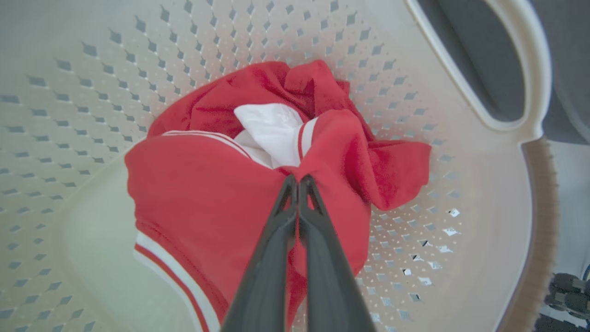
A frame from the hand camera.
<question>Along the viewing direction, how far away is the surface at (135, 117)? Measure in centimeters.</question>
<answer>Its depth is about 15.8cm.</answer>
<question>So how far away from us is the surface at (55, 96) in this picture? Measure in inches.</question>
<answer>Around 4.2in.</answer>
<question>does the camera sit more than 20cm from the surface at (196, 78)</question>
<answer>No.</answer>
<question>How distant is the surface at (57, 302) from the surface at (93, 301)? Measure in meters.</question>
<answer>~0.021m</answer>
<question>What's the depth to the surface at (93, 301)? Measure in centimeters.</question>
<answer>Depth: 15.1cm.</answer>
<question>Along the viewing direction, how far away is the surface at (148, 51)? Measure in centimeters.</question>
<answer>Approximately 12.4cm.</answer>
